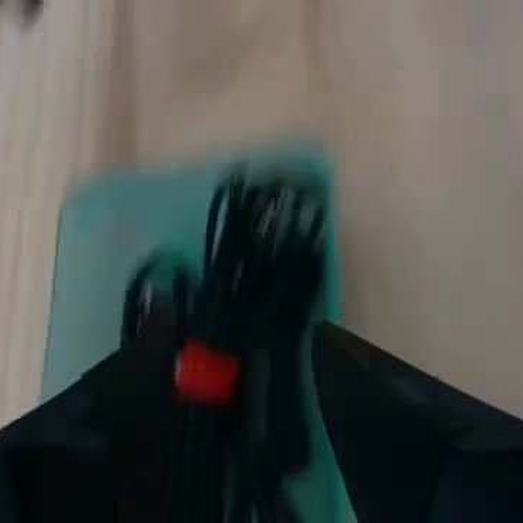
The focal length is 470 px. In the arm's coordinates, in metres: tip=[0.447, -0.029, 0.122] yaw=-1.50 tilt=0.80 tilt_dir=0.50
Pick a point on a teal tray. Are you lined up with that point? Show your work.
Teal tray: at (134, 212)
Going straight down, the gripper lands at: (342, 397)
Offset right in the picture ~ -0.112 m
Offset up in the picture ~ 0.114 m
Picture right, in the arm's axes = (cos(yaw), sin(yaw)) = (cos(-1.50), sin(-1.50)) = (0.071, -0.997)
Picture up, in the arm's axes = (-sin(yaw), cos(yaw)) = (0.997, 0.071)
Move = offset right * picture right + offset up * picture up = -0.112 * (0.071, -0.997) + 0.114 * (0.997, 0.071) = (0.106, 0.120) m
Target = tip + move = (0.447, -0.029) + (0.106, 0.120) = (0.553, 0.091) m
Distance to move = sqrt(0.106**2 + 0.120**2) = 0.160 m
Lined up (within 0.02 m)? 0.160 >= 0.02, so no
